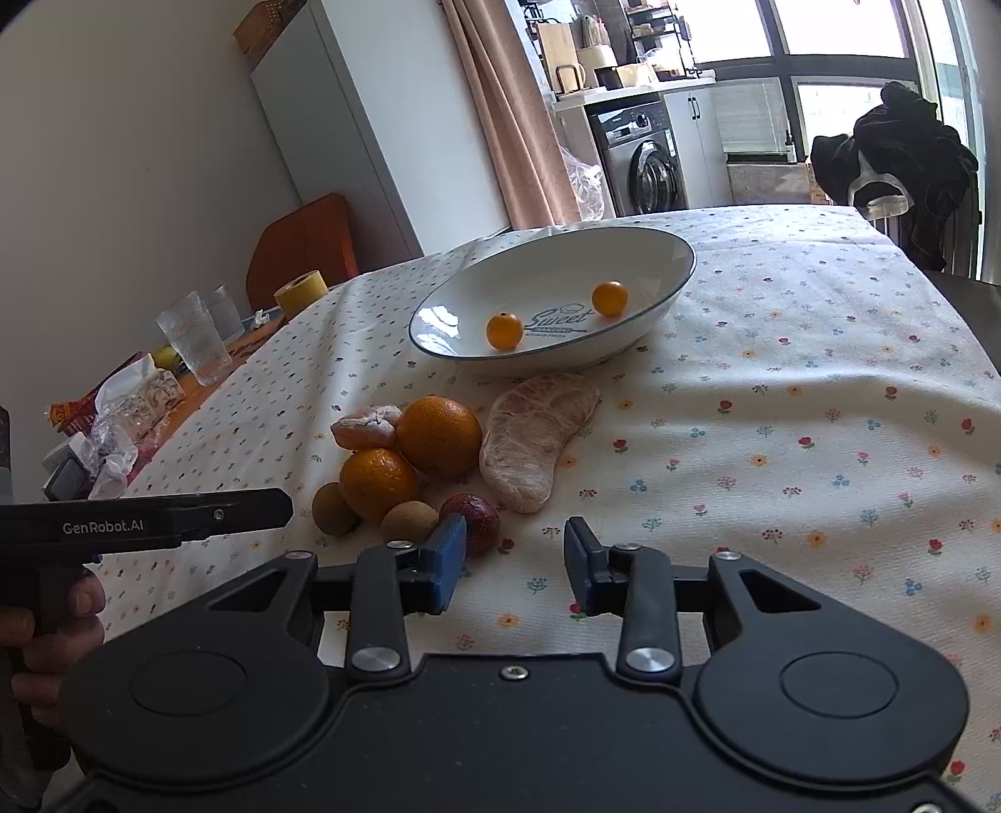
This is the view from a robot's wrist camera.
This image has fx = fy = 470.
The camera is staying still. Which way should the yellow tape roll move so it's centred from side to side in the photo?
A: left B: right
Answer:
B
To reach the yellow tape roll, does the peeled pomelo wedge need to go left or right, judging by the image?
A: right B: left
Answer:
B
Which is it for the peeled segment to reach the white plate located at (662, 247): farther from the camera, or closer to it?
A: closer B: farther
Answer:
B
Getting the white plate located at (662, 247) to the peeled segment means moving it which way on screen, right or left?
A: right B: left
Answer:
B
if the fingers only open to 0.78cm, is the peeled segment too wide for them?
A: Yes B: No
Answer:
A
